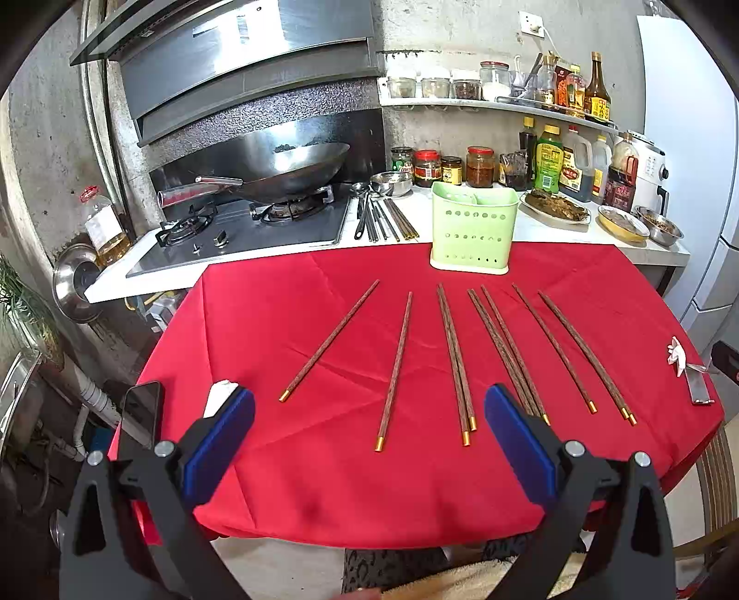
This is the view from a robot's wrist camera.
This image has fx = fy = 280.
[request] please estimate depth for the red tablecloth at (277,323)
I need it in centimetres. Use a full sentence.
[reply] The camera sees the red tablecloth at (277,323) at a depth of 42.3 centimetres.
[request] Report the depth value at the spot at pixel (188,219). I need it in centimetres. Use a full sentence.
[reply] The distance from the camera to the spot at pixel (188,219) is 79.5 centimetres.
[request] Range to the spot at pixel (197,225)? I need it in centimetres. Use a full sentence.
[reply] The depth of the spot at pixel (197,225) is 76.8 centimetres.
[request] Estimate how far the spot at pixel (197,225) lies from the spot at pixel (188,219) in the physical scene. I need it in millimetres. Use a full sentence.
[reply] The straight-line distance between the spot at pixel (188,219) and the spot at pixel (197,225) is 79 millimetres.
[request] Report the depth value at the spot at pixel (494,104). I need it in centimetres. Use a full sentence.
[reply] Seen from the camera, the spot at pixel (494,104) lies at a depth of 57.2 centimetres.
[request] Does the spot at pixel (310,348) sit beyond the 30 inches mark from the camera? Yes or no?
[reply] No.
